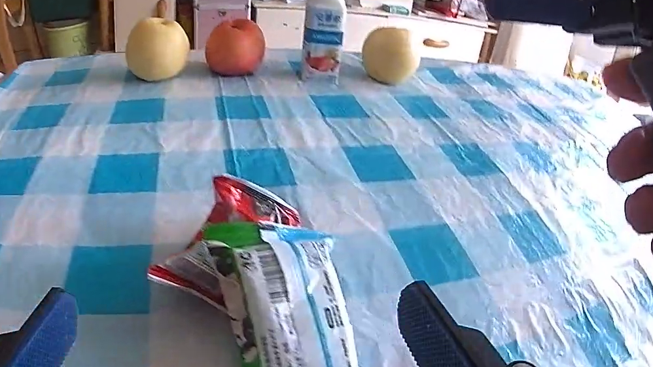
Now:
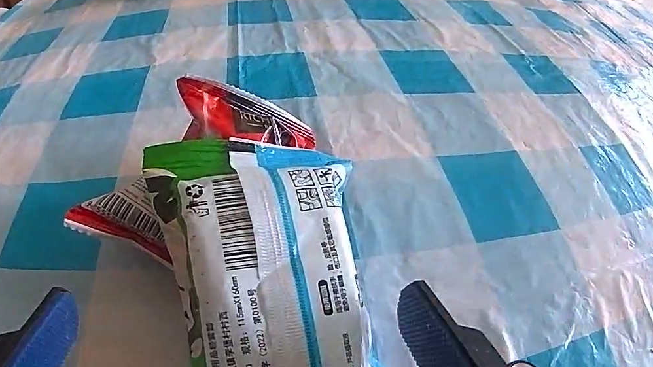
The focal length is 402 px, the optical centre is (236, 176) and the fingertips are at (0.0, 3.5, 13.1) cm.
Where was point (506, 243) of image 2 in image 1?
[439, 287]
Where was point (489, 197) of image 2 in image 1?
[427, 256]
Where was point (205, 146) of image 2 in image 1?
[242, 226]
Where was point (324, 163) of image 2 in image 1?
[318, 237]
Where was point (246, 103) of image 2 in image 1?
[258, 194]
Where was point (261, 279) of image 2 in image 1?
[291, 308]
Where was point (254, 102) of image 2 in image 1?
[263, 193]
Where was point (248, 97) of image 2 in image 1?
[258, 190]
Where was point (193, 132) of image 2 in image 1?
[217, 214]
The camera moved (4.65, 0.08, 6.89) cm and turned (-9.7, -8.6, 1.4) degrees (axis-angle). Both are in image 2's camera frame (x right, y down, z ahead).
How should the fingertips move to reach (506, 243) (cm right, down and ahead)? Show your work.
Match in image 1: (439, 287)
Lens distortion: too large to triangulate
Depth ≈ 15.0 cm
Right of the camera ≈ 12.2 cm
Down from the camera ≈ 3.0 cm
Offset = (right, down, depth) - fingertips = (12.2, 3.0, 15.0) - (0.0, 3.5, 13.1) = (12.2, -0.5, 1.9) cm
If I closed now, would that point be between the fingertips? no
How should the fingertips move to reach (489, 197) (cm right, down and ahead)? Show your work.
Match in image 1: (427, 256)
Lens distortion: too large to triangulate
Depth ≈ 16.9 cm
Right of the camera ≈ 12.5 cm
Down from the camera ≈ 1.0 cm
Offset = (right, down, depth) - fingertips = (12.5, 1.0, 16.9) - (0.0, 3.5, 13.1) = (12.5, -2.5, 3.8) cm
If I closed now, would that point be between the fingertips? no
